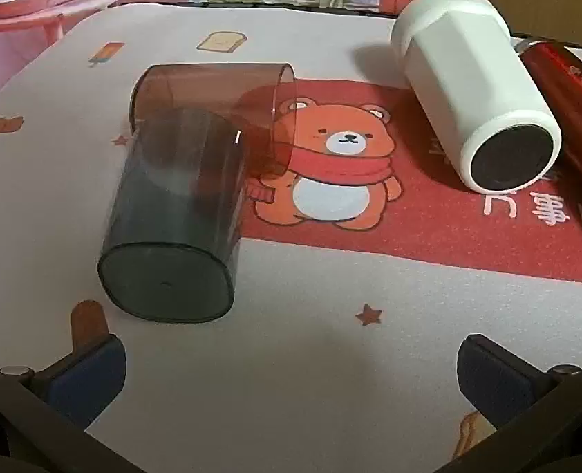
Which is farther from the spot the photo was taken from, the spot at (x=495, y=269) or the spot at (x=304, y=391)?
the spot at (x=495, y=269)
From this vantage point, how far off is the spot at (x=472, y=162)? (in cm)
28.6 centimeters
Under 30 centimeters from the camera, the spot at (x=68, y=90)? Write 1 for yes and 0 for no.
0
What's the z-distance of the spot at (x=207, y=320) from the camera? (in cm)
24.8 centimeters
If I'm looking through this camera, how far away is the spot at (x=155, y=286)? (in cm)
23.0 centimeters
does the camera sit more than 84 centimeters from the spot at (x=142, y=13)
Write 1 for yes and 0 for no.
0
